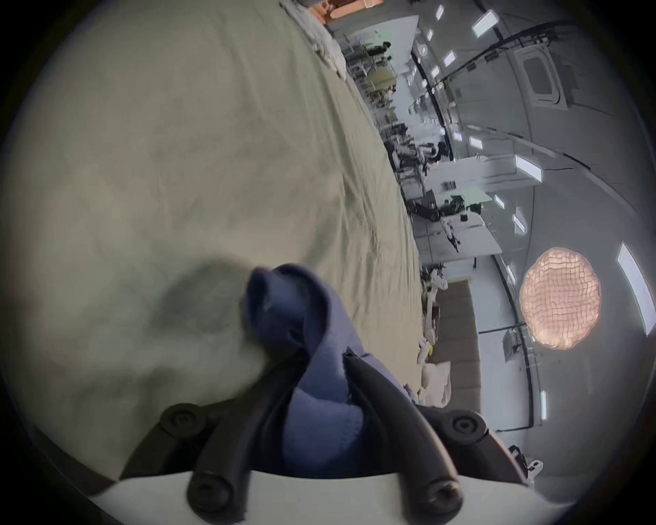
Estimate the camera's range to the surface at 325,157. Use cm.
23

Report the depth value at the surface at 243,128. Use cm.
12

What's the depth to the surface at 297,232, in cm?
16

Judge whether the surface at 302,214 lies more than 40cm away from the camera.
No

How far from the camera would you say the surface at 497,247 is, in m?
2.32

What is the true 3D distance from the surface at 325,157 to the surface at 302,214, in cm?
11

